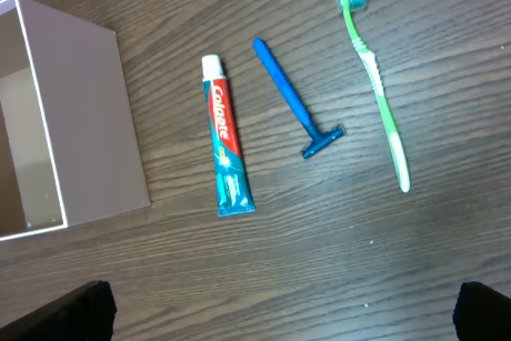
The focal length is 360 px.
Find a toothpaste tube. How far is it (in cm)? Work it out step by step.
Position in the image: (231, 180)
Opposite edges: (218, 56), (236, 214)
Size in the image = sqrt((236 - 218)^2 + (214 - 56)^2) = 159 px
Physical size ≈ 14.5 cm
Distance from the camera = focal length * physical size / size in the image = 360 * 14.5 / 159 = 32.8 cm
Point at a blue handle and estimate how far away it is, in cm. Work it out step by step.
Position in the image: (261, 49)
Opposite edges: (254, 39), (309, 125)
Size in the image = sqrt((309 - 254)^2 + (125 - 39)^2) = 102 px
Physical size ≈ 9.1 cm
Distance from the camera = focal length * physical size / size in the image = 360 * 9.1 / 102 = 32.1 cm
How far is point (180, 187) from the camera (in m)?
0.365
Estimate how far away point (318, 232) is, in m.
0.325
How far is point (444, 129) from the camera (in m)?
0.286
